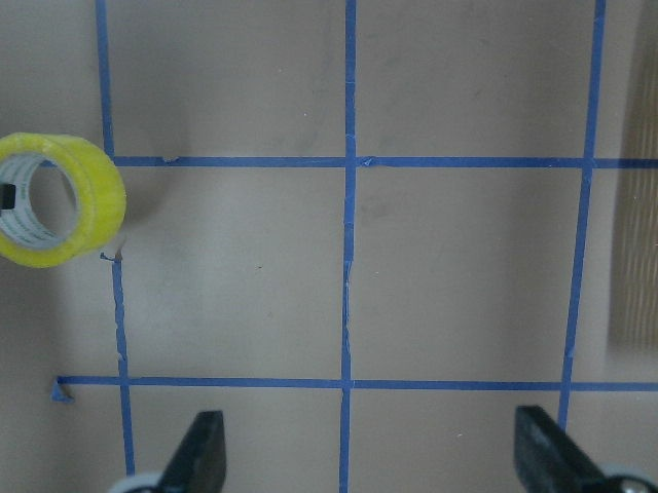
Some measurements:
the tape at pixel [28, 243] L/R of the jaws: left
remaining end effector advance to the tape at pixel [28, 243] (meters): 0.251
Hand cam up/down from the gripper axis for the tape at pixel [28, 243]: up
